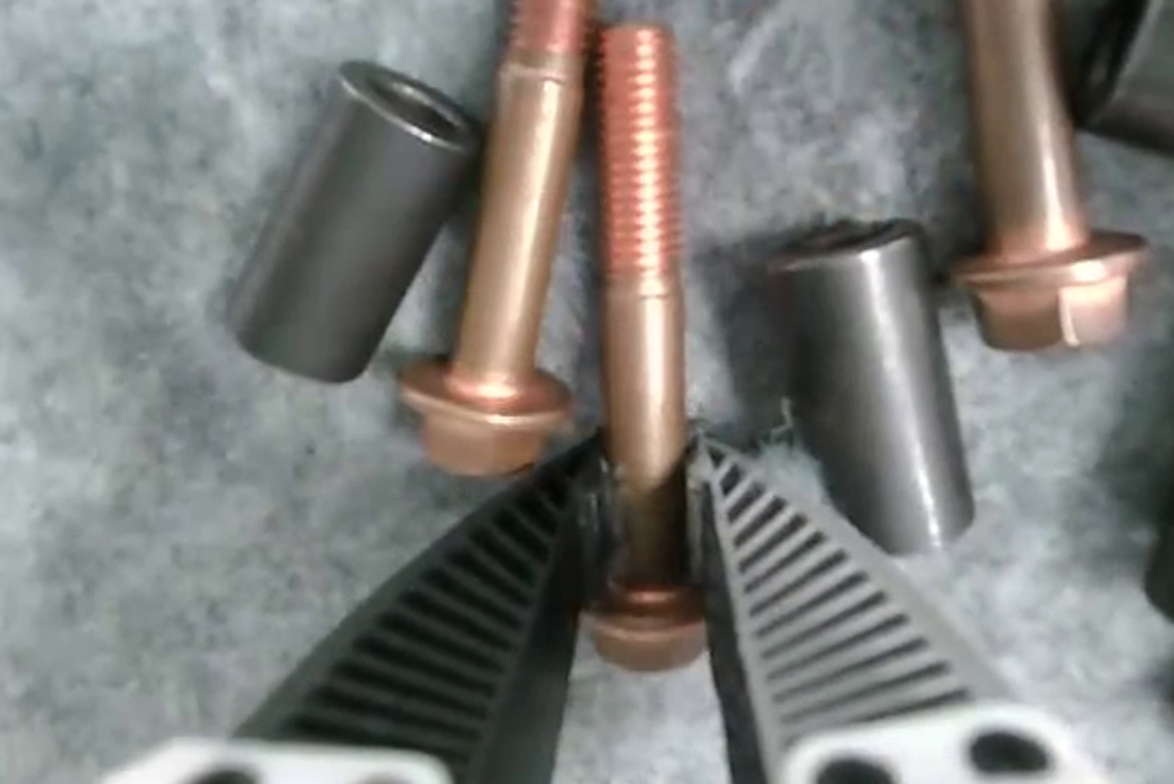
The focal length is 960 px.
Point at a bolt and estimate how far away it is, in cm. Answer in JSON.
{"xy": [639, 178], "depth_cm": 10.3}
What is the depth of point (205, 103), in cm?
11.6
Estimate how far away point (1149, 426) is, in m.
0.11
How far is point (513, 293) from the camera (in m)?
0.11
